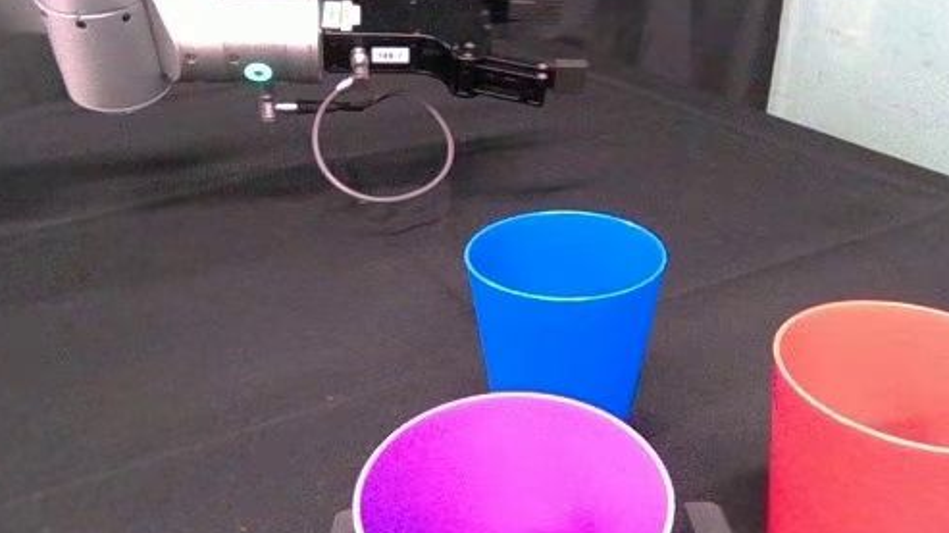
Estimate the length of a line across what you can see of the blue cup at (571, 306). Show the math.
True size ≈ 5.8 cm
Edges: (469, 285), (652, 324)
Size in pixels = √((652 − 469)² + (324 − 285)²) = 187 px
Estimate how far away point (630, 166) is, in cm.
53.7
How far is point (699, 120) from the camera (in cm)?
61.7
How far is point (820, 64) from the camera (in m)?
0.907
